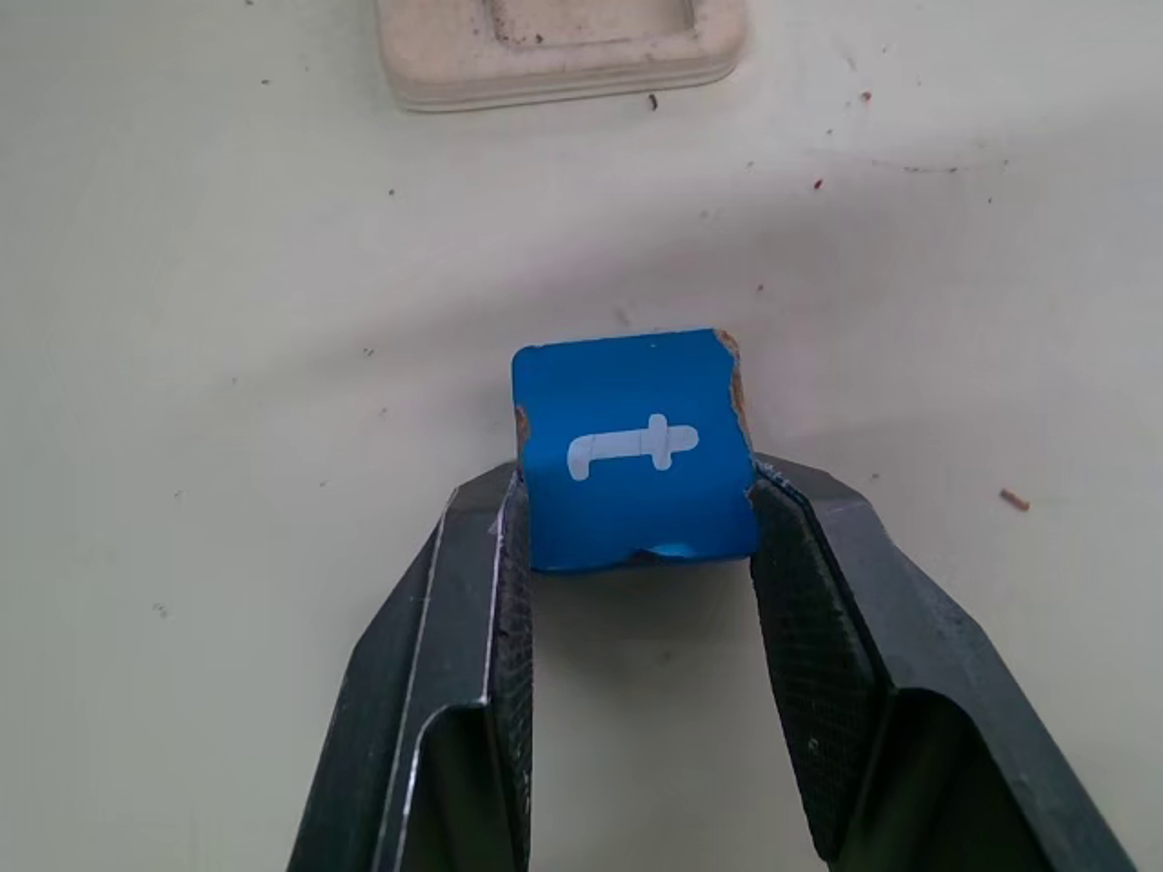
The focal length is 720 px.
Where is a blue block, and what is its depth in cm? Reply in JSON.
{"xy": [636, 449], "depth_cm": 9.4}
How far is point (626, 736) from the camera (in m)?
0.09
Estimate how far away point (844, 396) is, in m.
0.11
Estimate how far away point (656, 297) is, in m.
0.12
